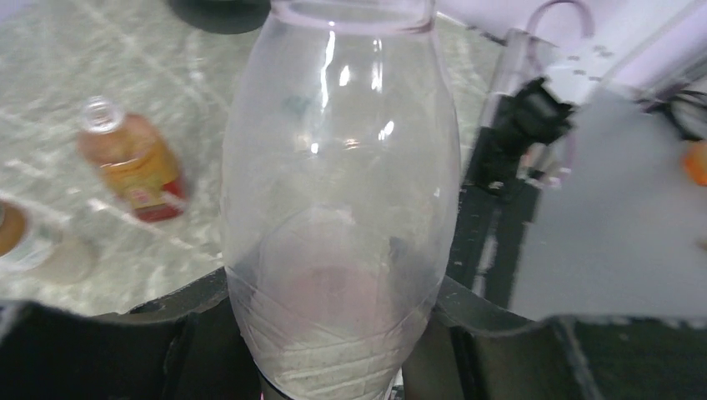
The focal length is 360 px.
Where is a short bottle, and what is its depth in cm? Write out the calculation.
Location: (123, 146)
Opposite edges: (104, 181), (161, 135)
Apparent span = √((161 - 104)² + (181 - 135)²) = 73 px
Actual span ≈ 6.8 cm
Distance from the camera = focal length · actual span / apparent span = 360 · 6.8 / 73 = 33.5 cm
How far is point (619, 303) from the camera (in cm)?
52.8
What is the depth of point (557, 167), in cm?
60.0
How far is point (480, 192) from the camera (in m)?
0.56
